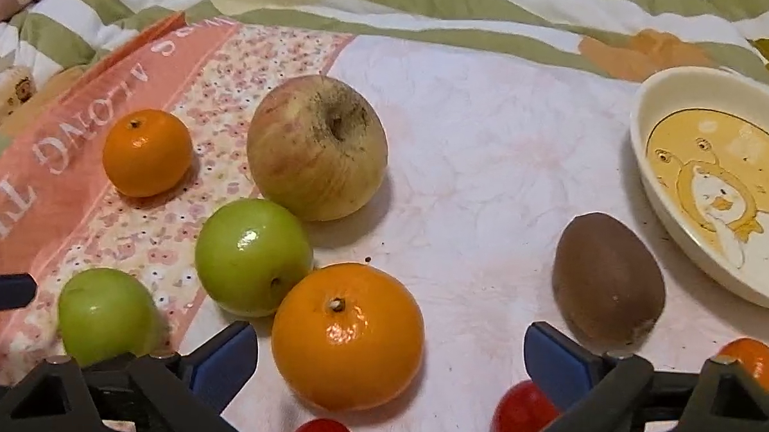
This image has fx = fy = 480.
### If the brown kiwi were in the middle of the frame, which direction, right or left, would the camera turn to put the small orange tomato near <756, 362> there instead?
Right.

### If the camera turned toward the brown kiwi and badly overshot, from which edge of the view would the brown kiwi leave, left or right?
Left.

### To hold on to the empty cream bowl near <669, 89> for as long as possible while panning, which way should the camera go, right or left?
Right.

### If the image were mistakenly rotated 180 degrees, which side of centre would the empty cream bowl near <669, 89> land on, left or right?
Left.

